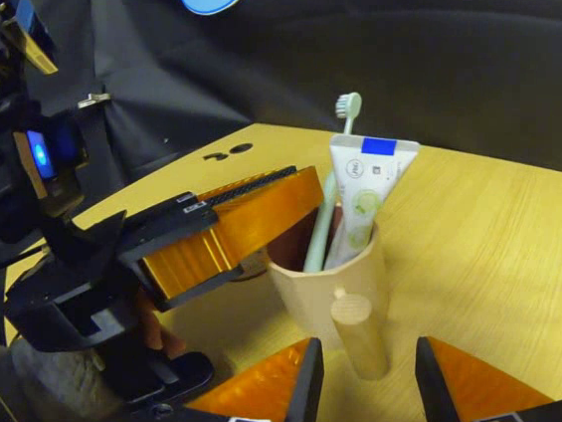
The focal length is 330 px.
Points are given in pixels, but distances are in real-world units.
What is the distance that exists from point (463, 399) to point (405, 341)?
0.141 metres

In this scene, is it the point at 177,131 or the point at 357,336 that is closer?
the point at 357,336

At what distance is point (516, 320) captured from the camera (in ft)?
0.606

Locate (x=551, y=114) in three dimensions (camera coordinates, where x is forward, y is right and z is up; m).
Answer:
(0.274, 0.326, 0.136)

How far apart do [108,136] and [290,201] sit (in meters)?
1.022

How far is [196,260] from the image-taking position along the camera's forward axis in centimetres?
15.8

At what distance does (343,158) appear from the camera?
0.160 m

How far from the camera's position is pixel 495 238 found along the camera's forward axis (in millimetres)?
268

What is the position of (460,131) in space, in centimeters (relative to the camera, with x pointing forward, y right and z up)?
(40.7, 25.9, 13.4)

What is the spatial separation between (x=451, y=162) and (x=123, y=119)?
0.970m

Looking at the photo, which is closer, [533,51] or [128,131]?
[533,51]

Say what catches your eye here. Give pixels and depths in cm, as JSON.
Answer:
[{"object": "white toothpaste tube", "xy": [361, 196], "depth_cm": 16.4}, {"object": "pale green toothbrush", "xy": [324, 213], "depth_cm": 21.5}, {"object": "stub handle", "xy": [361, 341], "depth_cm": 15.8}]

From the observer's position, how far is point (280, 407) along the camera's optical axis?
9.2cm

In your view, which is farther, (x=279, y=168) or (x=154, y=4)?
(x=154, y=4)

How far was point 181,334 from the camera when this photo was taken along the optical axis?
10.88 inches

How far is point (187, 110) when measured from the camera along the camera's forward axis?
86.5 centimetres

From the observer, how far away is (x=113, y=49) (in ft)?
2.616

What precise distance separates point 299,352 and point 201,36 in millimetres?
745
